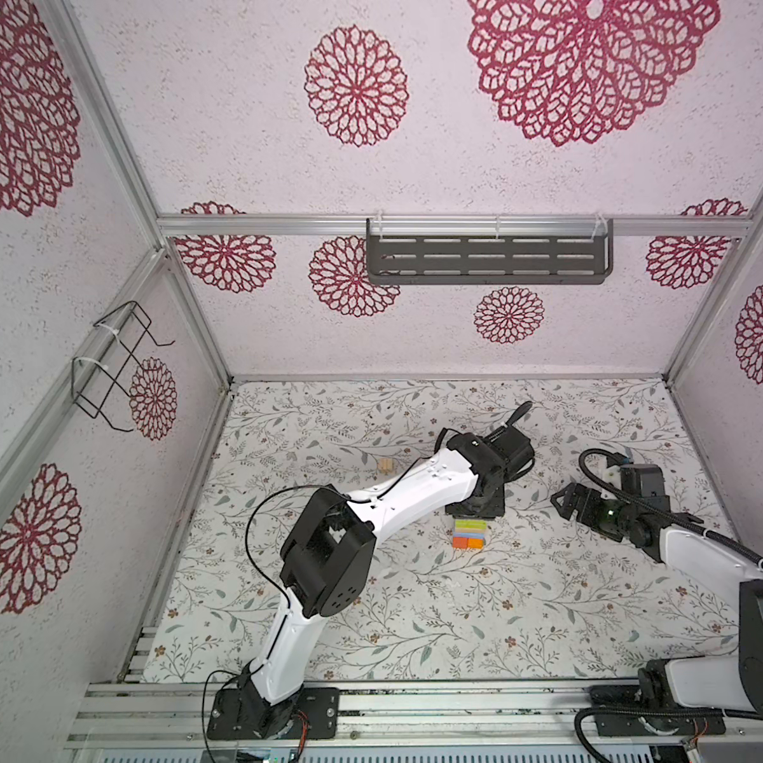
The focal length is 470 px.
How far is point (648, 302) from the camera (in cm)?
112.2
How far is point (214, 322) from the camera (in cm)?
114.9
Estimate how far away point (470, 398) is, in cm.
120.2
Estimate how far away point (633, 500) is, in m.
0.745
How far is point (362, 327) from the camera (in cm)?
117.0
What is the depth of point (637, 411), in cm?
117.2
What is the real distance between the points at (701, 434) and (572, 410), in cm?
32.8
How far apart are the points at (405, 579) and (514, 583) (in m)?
0.207
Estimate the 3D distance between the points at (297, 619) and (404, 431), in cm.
62.0
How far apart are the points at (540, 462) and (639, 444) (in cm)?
24.6
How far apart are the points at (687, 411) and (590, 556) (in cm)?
55.6
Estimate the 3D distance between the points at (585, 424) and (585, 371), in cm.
20.1
